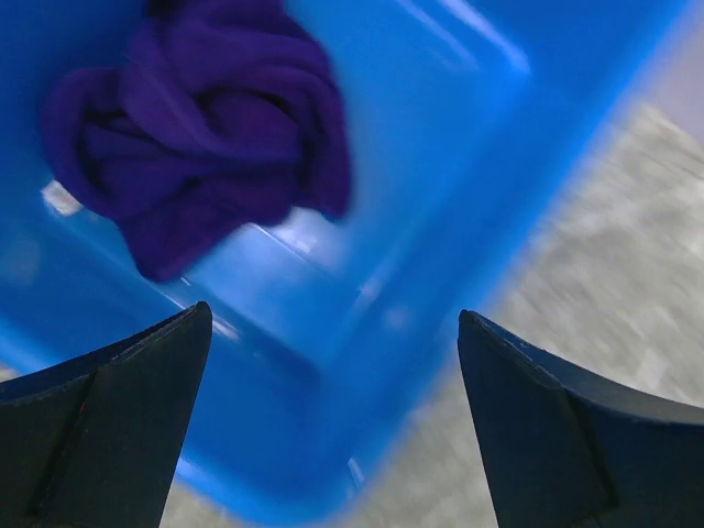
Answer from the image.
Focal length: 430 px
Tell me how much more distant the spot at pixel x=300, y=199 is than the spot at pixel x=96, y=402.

~23.2 centimeters

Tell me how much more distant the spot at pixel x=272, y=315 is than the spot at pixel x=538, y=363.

~23.4 centimeters

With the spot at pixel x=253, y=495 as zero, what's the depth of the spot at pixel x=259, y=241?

~12.4 centimeters

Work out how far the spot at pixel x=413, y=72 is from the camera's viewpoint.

~34.3 centimeters

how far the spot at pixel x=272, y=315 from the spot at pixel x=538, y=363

~25.6 centimeters

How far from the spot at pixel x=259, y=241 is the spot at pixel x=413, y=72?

~18.2 centimeters

